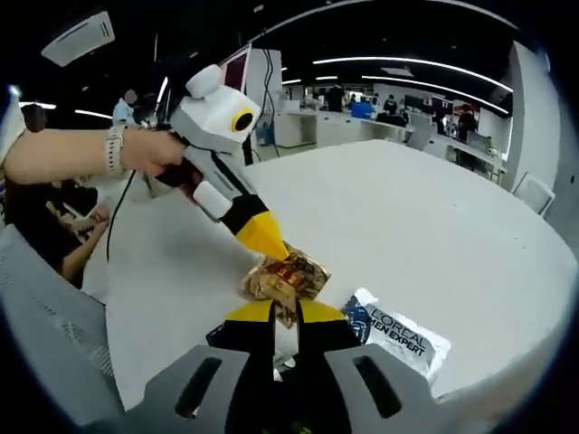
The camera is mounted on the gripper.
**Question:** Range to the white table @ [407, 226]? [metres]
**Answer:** Approximately 0.254 m.

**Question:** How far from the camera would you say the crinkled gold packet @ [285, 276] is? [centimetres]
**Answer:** Approximately 15.1 cm.

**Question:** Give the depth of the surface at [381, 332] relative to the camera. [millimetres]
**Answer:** Approximately 126 mm.

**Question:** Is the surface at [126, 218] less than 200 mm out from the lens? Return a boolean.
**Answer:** False

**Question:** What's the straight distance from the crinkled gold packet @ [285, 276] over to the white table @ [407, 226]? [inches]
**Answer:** Approximately 8.5 in.

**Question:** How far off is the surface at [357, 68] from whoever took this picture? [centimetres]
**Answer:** Approximately 403.1 cm.

